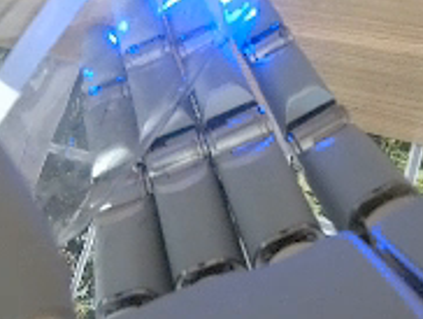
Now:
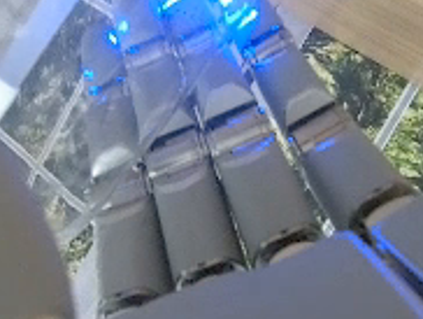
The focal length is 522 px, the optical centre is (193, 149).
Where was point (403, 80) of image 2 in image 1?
[405, 144]
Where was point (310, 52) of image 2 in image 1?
hidden
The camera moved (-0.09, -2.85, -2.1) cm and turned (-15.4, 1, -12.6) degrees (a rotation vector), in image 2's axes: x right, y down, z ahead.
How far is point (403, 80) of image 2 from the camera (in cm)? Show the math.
Match in image 1: (405, 144)
Lens distortion: small, but non-square pixels can throw off triangulation
Estimated depth ≈ 48.3 cm
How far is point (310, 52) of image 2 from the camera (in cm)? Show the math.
Match in image 1: hidden, so can't triangulate
Estimated depth ≈ 52.2 cm
